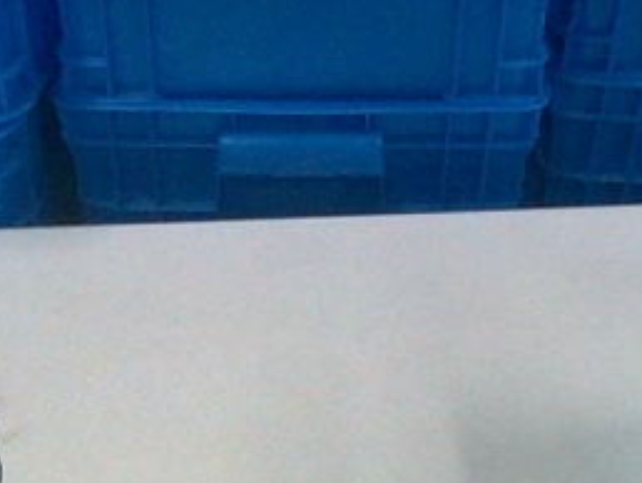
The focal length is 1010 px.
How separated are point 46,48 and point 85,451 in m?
0.277

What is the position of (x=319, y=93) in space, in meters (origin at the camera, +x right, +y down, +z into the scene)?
(-0.001, -0.092, 0.619)

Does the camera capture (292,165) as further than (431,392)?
Yes

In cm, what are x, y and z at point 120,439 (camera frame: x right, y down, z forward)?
(-8.8, 8.7, 44.9)

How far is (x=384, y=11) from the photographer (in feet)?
1.938

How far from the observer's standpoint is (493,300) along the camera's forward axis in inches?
21.12

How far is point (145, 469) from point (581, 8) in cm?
40.0

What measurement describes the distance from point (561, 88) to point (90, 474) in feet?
1.321

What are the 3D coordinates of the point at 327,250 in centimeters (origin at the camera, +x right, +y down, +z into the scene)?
(0.3, 0.5, 57.3)

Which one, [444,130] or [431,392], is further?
[444,130]

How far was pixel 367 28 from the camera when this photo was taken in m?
0.597

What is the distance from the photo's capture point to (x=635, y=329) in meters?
0.512

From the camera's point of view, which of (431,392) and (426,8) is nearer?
(431,392)

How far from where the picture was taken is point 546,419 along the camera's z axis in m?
0.457

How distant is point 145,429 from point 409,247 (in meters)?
0.194

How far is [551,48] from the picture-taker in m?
0.669

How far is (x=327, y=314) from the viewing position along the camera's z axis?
52.6 centimetres

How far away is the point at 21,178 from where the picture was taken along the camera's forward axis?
0.607 m

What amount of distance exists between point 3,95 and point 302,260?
0.636 ft

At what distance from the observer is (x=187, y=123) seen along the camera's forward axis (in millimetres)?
622

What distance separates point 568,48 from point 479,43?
80mm
